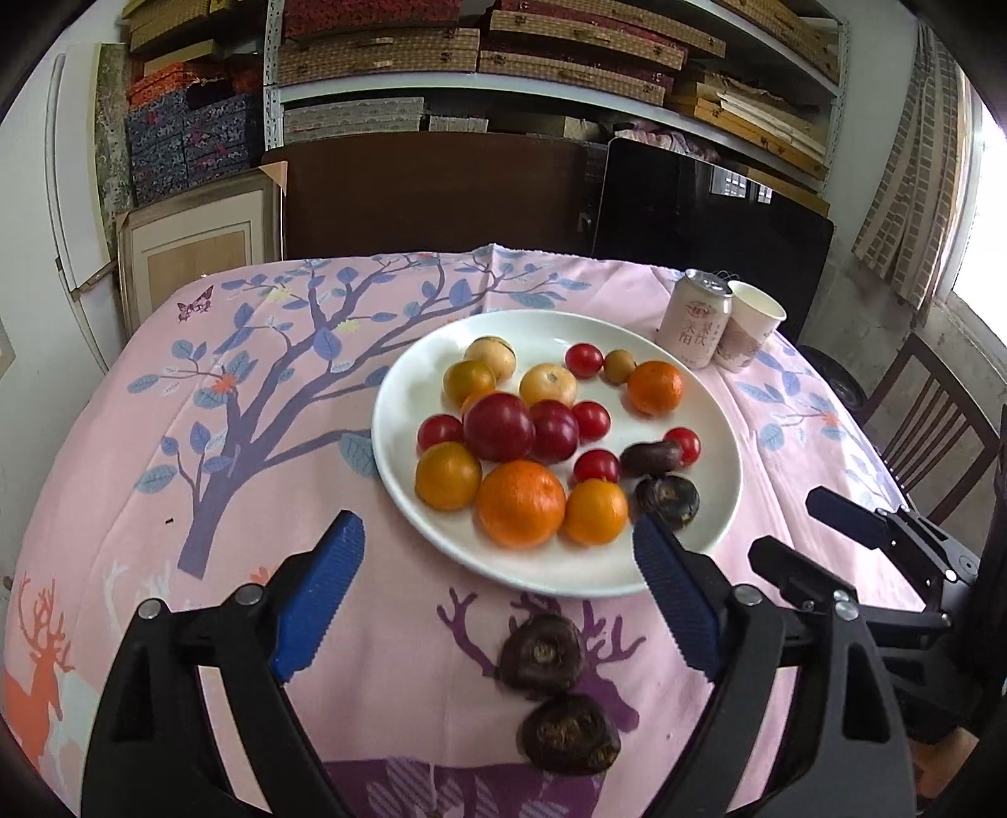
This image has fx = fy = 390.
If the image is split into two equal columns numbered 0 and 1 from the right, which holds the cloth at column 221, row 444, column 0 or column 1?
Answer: column 1
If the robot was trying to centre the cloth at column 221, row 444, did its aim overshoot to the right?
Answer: yes
